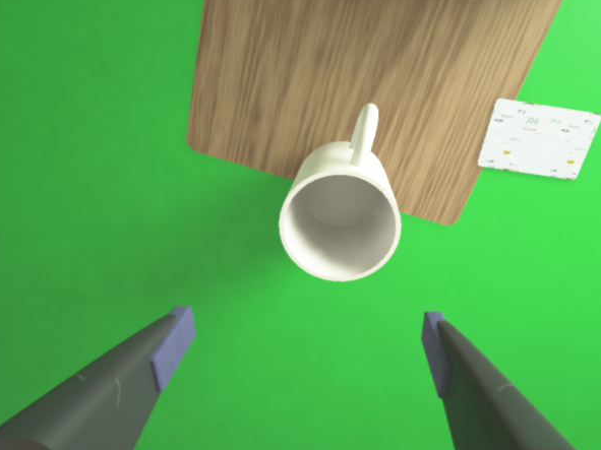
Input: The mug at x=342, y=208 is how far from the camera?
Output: Estimated at 32.0 cm.
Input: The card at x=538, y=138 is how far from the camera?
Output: Estimated at 27.9 cm.
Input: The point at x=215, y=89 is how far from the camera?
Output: Estimated at 29.8 cm.
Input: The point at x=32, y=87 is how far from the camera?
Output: Estimated at 31.6 cm.
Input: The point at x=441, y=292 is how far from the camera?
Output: Estimated at 34.6 cm.
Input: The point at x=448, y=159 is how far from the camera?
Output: Estimated at 29.6 cm.
